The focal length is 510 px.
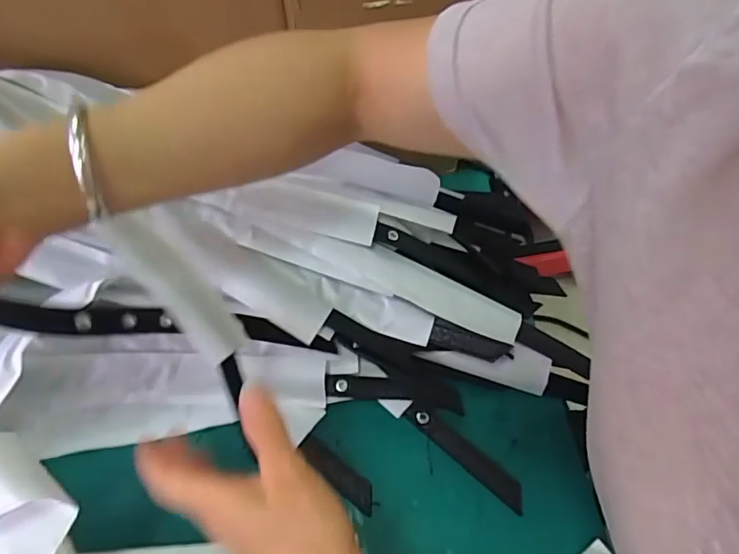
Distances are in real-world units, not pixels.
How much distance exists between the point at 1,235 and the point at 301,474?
19.7cm

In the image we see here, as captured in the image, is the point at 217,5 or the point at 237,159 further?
the point at 217,5

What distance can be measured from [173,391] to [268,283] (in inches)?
5.08

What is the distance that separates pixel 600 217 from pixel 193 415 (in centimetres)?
35.5

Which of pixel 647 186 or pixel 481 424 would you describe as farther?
pixel 481 424

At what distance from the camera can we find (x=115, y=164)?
0.908 feet

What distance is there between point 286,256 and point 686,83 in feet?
1.011

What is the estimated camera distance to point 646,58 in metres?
0.208

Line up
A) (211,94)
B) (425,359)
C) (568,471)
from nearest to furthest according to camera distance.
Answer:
(211,94)
(568,471)
(425,359)

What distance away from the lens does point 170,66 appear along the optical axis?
1.512 feet

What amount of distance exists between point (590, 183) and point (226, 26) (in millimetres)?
332

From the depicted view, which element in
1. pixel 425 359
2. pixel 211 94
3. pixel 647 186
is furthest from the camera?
pixel 425 359

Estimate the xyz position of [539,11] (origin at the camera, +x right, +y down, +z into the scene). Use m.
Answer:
(0.078, -0.123, 0.239)

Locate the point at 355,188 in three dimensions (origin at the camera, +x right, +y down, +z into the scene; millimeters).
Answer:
(-14, -82, 476)

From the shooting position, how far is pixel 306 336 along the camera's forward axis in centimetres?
41.7

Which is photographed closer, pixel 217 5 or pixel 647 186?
pixel 647 186

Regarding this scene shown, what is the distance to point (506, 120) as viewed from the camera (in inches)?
10.53

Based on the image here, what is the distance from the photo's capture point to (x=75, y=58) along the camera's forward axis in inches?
17.57

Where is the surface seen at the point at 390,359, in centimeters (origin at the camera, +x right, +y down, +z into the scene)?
(1.7, 7.0, 43.3)

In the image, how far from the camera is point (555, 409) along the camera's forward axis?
1.401 ft

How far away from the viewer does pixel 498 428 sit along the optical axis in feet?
1.389

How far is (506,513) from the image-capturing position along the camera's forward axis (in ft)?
1.266

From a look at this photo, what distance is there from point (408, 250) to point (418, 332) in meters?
0.073
